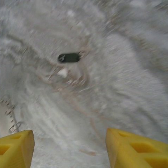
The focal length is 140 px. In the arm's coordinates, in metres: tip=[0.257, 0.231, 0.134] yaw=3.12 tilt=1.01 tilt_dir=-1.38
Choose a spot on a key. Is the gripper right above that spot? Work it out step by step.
Key: pixel (69, 57)
Spot straight below the gripper: (97, 150)
Offset right in the image ≈ -0.035 m
Offset up in the image ≈ 0.172 m
Image right, in the arm's axes = (cos(yaw), sin(yaw)) = (cos(3.12), sin(3.12)) = (-1.000, 0.022)
Image up, in the arm's axes = (-sin(yaw), cos(yaw)) = (-0.022, -1.000)
Move = offset right × image right + offset up × image up = -0.035 × (-1.000, 0.022) + 0.172 × (-0.022, -1.000) = (0.031, -0.173) m
New position = tip + move = (0.257, 0.231) + (0.031, -0.173) = (0.288, 0.058) m
Distance to move = √(0.031² + (-0.173)²) = 0.176 m
Lined up (within 0.02 m)? 0.176 ≥ 0.02, so no
